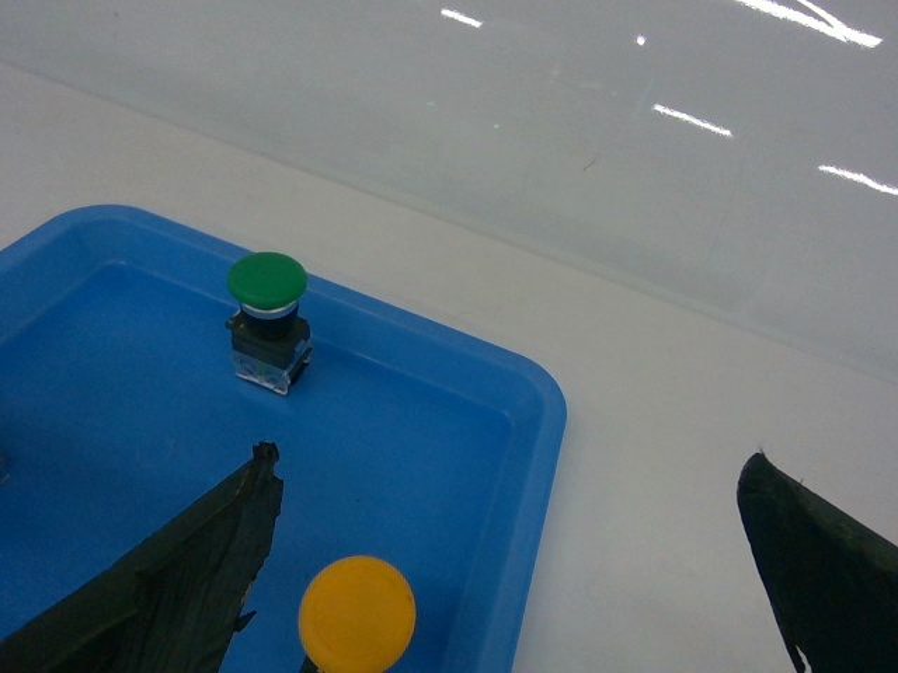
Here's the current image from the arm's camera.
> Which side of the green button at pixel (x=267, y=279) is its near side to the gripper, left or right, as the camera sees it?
right
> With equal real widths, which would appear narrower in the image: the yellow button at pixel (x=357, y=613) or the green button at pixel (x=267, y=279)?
the green button
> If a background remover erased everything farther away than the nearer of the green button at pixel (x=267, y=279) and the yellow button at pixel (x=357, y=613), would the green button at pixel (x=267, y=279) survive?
no
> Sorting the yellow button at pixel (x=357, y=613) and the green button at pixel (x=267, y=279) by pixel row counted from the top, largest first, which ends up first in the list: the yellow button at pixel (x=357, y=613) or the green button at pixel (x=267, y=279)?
the yellow button
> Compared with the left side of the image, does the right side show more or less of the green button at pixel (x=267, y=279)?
less
